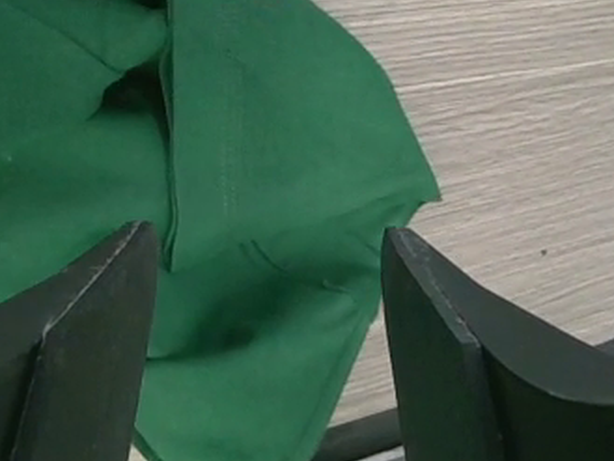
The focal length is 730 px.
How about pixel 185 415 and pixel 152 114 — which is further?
pixel 185 415

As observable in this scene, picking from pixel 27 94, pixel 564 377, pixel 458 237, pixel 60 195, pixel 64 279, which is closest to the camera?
pixel 564 377

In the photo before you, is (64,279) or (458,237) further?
(458,237)

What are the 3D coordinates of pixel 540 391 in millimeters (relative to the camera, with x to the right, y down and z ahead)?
(20, 14, 65)

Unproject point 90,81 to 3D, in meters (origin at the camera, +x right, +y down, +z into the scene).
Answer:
(-0.059, -0.041, 0.195)

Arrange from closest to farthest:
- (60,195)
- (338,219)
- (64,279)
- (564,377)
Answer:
1. (564,377)
2. (64,279)
3. (60,195)
4. (338,219)

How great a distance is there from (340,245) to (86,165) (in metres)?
0.109

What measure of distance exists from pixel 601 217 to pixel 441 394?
303 millimetres

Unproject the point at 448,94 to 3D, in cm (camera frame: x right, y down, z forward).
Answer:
(5.9, -5.7, 30.4)

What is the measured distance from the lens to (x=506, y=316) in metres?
0.097

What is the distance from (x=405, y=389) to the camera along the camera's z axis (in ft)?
0.391

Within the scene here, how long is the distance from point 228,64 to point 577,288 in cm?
23.8

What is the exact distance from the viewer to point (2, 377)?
0.070 metres

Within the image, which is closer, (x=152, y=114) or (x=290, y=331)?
(x=152, y=114)

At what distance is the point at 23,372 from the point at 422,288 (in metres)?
0.056

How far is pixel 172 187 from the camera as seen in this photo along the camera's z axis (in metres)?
0.225

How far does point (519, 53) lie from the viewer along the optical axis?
31.1 centimetres

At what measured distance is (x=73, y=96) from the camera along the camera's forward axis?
0.635ft

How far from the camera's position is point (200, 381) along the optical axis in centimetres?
23.8

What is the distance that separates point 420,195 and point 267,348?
0.094 metres

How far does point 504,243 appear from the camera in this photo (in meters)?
0.347

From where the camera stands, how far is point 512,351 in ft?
0.277

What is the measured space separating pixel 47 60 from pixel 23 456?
0.139 meters
